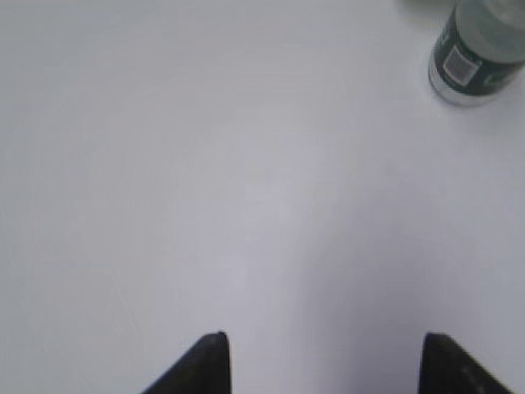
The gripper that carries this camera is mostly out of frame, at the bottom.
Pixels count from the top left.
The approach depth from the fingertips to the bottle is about 204 mm.
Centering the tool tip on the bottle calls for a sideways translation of 93 mm right.
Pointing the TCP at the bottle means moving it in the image up.
